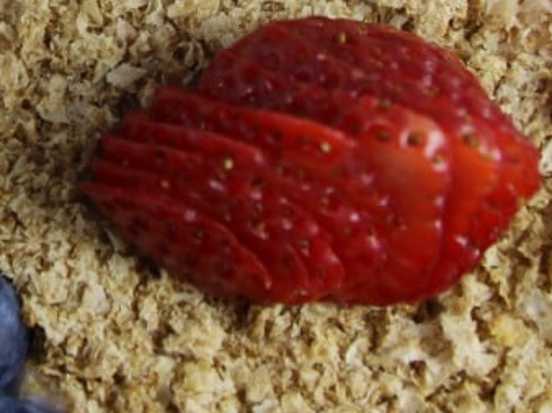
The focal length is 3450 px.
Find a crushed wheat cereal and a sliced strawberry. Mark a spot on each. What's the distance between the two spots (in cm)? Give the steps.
Crushed wheat cereal: pixel (302, 366), depth ≈ 36.3 cm
Sliced strawberry: pixel (317, 167), depth ≈ 35.0 cm
Offset in the image plane ≈ 2.2 cm
Depth offset = 36.3 - 35.0 = 1.3 cm
Total distance = √(offset in the image plane² + depth offset²) = √(2.2² + 1.3²) = 2.6 cm
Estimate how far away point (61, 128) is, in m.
0.37
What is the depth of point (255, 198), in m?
0.35
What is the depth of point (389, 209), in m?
0.35
